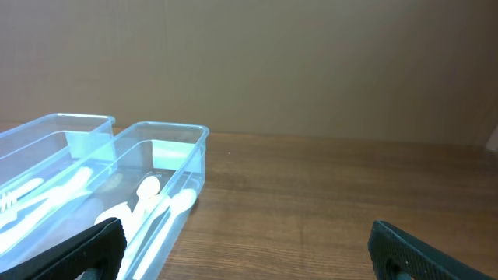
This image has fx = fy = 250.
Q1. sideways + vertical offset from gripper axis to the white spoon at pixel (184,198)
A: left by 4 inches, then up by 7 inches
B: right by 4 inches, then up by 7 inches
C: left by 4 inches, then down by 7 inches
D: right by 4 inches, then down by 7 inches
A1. C

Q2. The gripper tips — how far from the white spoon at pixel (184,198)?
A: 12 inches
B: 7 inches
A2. A

